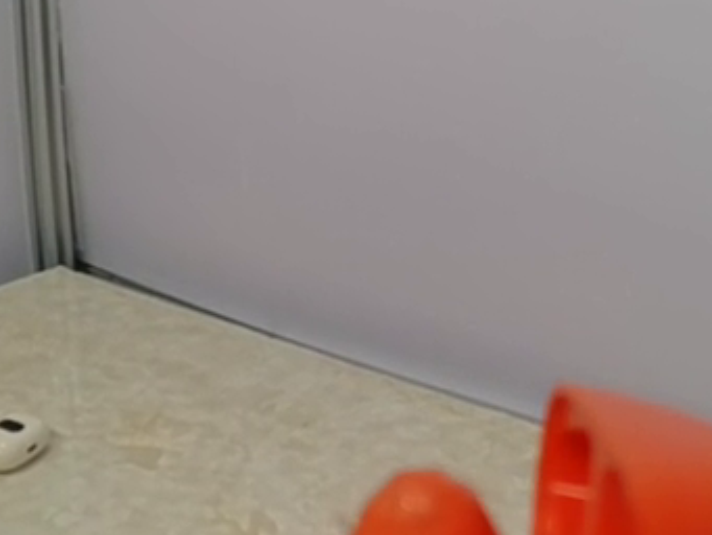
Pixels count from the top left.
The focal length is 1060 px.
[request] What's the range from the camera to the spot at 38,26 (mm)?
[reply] About 965 mm.
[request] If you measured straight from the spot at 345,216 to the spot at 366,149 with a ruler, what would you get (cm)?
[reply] Just about 5.8 cm.
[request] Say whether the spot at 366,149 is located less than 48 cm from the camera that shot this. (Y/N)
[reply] N
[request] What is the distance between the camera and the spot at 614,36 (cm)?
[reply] Somewhere near 64.1 cm.
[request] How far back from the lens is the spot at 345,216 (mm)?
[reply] Roughly 816 mm.
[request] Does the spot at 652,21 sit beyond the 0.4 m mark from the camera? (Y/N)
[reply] Y
